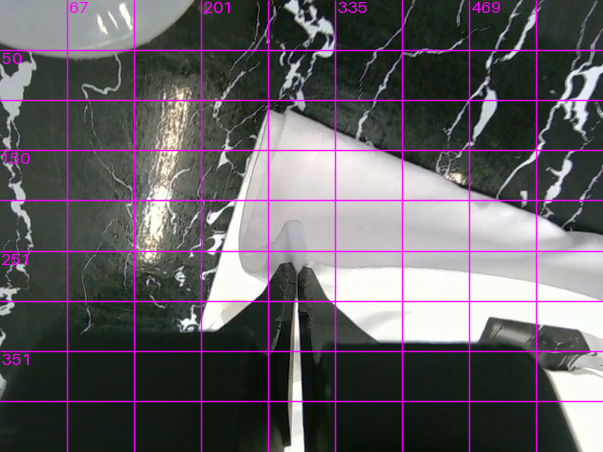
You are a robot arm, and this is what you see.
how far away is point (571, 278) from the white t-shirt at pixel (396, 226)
roughly 136 millimetres
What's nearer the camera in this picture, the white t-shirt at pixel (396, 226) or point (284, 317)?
point (284, 317)
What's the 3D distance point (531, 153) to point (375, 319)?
roughly 143 millimetres
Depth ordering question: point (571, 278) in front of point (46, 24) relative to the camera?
no
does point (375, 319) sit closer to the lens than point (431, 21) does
no
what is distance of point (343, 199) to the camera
roughly 212 millimetres
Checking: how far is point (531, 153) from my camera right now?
roughly 219 millimetres
